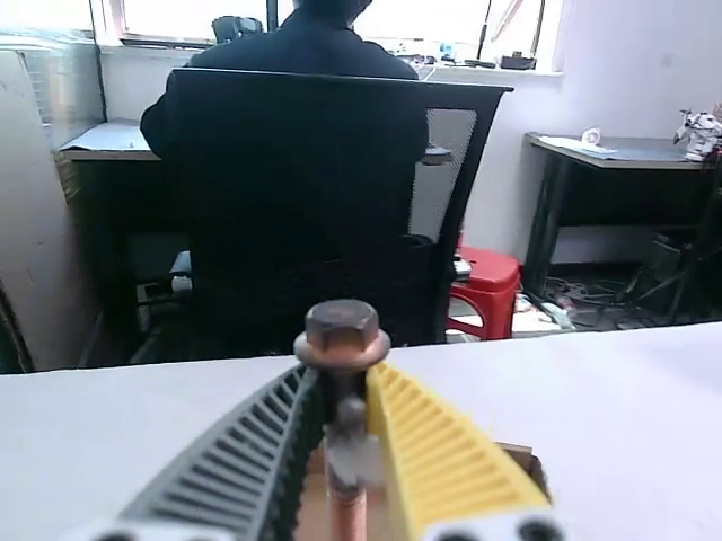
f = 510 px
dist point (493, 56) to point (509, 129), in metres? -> 0.247m
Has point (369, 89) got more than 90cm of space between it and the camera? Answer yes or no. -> no
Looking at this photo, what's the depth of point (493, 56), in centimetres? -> 173.0cm
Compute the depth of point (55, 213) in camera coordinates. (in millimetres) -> 1245mm
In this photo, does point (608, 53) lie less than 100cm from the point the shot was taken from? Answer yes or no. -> no
